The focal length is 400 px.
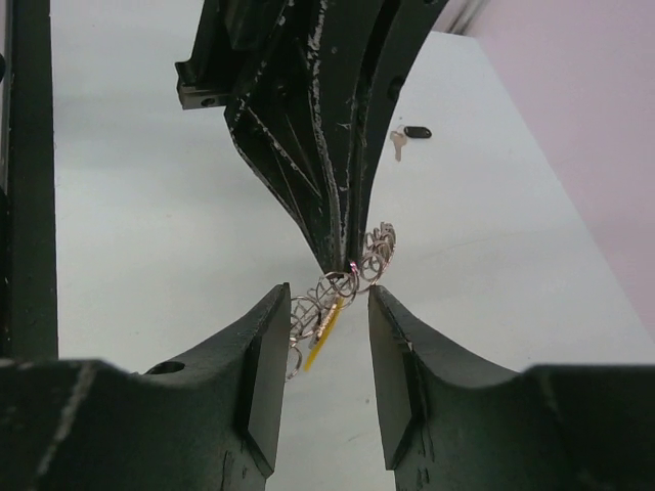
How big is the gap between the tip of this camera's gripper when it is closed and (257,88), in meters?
0.083

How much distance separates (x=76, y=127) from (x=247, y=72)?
1.152ft

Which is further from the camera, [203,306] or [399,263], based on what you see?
[399,263]

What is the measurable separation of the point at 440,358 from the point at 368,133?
0.316ft

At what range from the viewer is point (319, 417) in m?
0.361

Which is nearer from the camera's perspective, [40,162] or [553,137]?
[40,162]

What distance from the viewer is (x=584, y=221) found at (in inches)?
24.62

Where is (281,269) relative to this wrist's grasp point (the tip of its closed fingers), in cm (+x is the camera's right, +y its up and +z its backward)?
(-5.1, -0.5, -26.5)

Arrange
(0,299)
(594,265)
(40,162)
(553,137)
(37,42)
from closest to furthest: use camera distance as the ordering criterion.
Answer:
(0,299), (40,162), (37,42), (594,265), (553,137)

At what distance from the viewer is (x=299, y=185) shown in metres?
0.172

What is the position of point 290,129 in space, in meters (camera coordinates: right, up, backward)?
(-0.017, 0.048, -0.161)

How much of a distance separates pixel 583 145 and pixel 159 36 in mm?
629

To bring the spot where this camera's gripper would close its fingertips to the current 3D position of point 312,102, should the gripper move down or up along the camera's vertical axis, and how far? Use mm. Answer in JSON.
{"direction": "up", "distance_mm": 65}

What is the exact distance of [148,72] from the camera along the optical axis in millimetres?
471

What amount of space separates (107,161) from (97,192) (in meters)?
0.039

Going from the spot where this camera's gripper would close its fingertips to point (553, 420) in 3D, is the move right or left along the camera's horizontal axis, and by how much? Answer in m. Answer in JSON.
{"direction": "right", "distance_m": 0.019}

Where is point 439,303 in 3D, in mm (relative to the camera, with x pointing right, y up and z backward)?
(124, -64, -464)

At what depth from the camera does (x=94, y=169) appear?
394mm

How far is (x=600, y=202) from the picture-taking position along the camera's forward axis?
601 mm

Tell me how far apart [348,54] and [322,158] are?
0.116 ft

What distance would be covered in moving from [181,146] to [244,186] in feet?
0.267

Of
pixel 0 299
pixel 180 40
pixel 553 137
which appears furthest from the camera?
pixel 553 137

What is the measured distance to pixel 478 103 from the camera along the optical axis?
2.230 ft

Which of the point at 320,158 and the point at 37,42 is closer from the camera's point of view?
the point at 320,158

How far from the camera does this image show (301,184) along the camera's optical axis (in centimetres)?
17.0

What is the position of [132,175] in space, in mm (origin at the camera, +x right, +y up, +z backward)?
(-203, 74, -405)

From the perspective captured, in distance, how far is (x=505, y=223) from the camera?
22.23 inches
